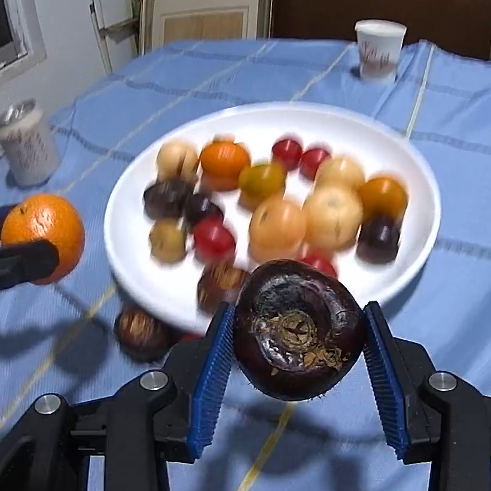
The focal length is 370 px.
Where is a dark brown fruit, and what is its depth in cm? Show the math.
Pixel: (299, 325)
Endpoints: (237, 305), (353, 363)
Span in pixels = √((353 − 237)² + (363 − 305)²) = 130 px
Physical span ≈ 4.0 cm
Distance from the camera = focal length × physical span / span in pixels = 370 × 4.0 / 130 = 11.4 cm
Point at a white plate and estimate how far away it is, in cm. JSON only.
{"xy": [163, 290], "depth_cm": 22.9}
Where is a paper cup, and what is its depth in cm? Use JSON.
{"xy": [379, 39], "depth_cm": 45.3}
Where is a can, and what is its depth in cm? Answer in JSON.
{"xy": [27, 141], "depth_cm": 31.4}
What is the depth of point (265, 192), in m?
0.274
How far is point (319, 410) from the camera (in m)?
0.183
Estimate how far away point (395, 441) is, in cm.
6.9
